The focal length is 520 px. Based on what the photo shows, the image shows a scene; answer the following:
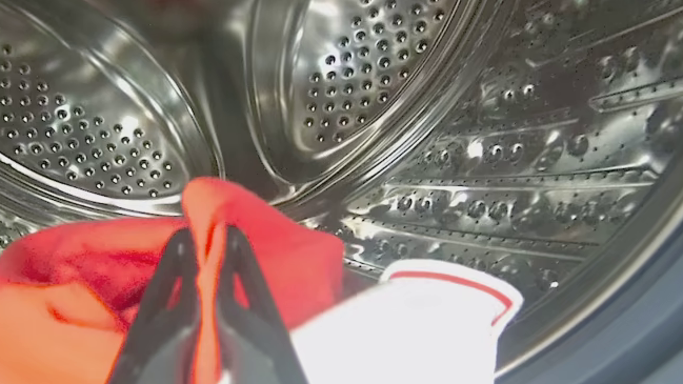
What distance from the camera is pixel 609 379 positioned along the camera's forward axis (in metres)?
0.22

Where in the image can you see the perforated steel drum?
(22, 88)

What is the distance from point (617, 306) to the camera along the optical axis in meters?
0.23

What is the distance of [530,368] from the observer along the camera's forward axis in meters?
0.24

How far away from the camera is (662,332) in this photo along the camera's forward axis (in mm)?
207

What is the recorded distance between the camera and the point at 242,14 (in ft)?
1.35
